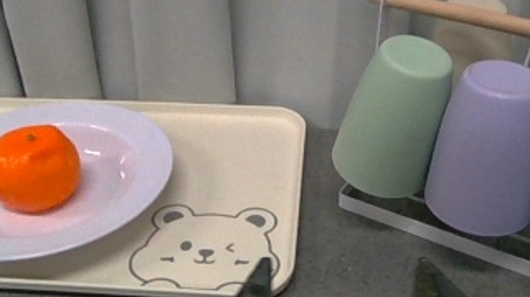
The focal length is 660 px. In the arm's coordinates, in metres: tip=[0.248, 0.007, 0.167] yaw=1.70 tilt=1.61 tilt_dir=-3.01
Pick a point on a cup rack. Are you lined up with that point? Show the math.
Cup rack: at (514, 251)
Where the gripper would land if lowered vertically: below the picture
Gap right in the picture ≈ 0.166 m
Gap up in the picture ≈ 0.325 m
Picture right, in the arm's axes = (cos(yaw), sin(yaw)) = (cos(1.70), sin(1.70)) = (-0.129, 0.992)
Picture up, in the arm's axes = (-sin(yaw), cos(yaw)) = (-0.992, -0.129)
Move = gap right × picture right + gap up × picture up = 0.166 × (-0.129, 0.992) + 0.325 × (-0.992, -0.129) = (-0.344, 0.123) m
Goal = tip + move = (0.248, 0.007) + (-0.344, 0.123) = (-0.096, 0.130) m
Distance to move = √((-0.344)² + 0.123²) = 0.365 m
Lined up (within 0.02 m)? 0.365 ≥ 0.02, so no
